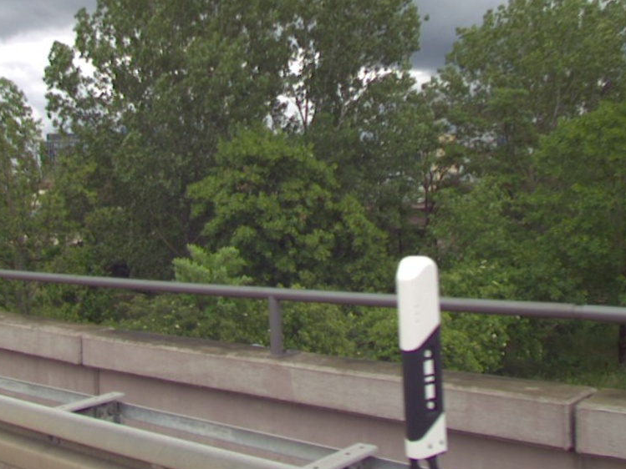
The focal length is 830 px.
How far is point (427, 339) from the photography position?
103 feet

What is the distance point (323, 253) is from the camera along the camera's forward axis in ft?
108

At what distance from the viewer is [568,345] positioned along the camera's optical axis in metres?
45.1

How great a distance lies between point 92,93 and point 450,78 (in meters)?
27.7

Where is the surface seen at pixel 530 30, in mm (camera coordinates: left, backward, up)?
(-15534, -62678, 14418)

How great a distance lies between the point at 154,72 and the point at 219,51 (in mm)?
6274

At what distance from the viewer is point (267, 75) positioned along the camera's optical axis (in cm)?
4307

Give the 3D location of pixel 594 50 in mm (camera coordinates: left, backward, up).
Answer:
(-17636, -55501, 11433)

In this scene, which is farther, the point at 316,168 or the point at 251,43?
the point at 251,43

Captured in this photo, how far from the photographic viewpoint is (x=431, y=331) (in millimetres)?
31737

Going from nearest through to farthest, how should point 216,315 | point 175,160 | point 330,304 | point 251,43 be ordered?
point 216,315
point 330,304
point 175,160
point 251,43

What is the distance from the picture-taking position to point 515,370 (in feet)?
129

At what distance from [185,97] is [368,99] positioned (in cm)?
1166

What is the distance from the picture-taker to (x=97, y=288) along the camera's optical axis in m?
41.3

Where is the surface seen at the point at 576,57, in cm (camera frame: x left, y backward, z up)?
(-1634, -5483, 1087)

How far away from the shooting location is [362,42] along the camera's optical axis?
4638 centimetres

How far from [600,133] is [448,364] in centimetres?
1373

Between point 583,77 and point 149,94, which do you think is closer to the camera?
point 149,94

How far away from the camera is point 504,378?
39.2 m

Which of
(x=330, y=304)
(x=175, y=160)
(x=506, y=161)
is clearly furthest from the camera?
(x=506, y=161)

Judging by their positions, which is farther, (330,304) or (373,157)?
(373,157)

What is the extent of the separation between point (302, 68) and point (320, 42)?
2.36 m

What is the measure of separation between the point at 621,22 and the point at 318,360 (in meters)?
40.6
